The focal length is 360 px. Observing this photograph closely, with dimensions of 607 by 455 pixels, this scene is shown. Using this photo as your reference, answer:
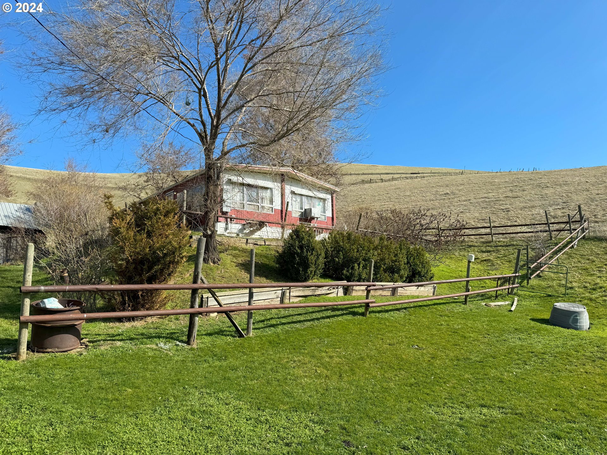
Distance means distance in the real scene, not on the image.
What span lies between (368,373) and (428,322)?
13.0 ft

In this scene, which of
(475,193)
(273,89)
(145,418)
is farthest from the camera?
(475,193)

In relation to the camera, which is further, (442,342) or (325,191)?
(325,191)

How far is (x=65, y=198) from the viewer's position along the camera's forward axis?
19.6 metres

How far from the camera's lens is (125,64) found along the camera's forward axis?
10.1 metres

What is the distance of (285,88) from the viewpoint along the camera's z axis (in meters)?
11.9

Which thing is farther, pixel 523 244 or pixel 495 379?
pixel 523 244

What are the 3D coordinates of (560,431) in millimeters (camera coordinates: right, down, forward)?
(3125, 2479, 4379)

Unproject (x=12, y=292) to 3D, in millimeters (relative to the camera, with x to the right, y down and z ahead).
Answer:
(-8196, 1819, 10125)

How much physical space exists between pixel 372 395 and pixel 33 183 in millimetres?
56558

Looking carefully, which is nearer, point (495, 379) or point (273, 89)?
point (495, 379)

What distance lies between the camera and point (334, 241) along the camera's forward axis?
13836 mm

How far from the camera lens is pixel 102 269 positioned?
8.36 m

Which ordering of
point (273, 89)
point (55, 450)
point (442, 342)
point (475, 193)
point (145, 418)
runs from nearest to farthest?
point (55, 450) → point (145, 418) → point (442, 342) → point (273, 89) → point (475, 193)

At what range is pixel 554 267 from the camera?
16.9 metres

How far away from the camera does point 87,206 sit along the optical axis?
56.5ft

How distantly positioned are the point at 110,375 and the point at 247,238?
11.2m

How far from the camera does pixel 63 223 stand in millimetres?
10688

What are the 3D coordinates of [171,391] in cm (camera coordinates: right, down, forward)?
(-166, 206, 452)

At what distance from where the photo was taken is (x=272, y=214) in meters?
20.1

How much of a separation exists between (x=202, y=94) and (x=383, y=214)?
18.6 metres

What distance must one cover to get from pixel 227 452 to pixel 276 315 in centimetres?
512

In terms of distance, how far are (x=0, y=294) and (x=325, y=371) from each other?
9543 millimetres
